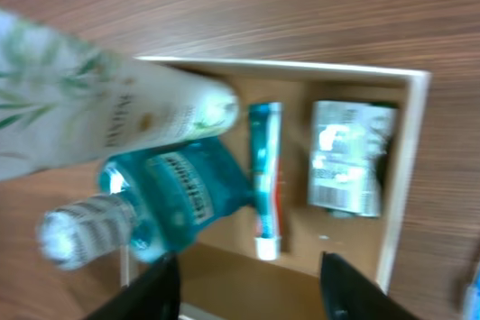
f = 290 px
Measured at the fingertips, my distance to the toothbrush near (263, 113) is 7.1 inches.
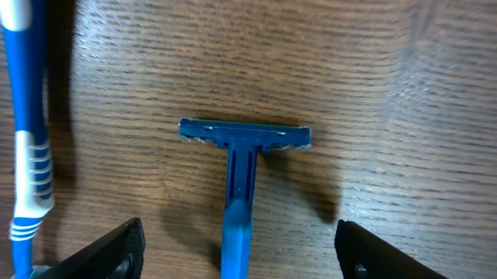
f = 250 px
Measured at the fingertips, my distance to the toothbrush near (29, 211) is 3.1 inches.
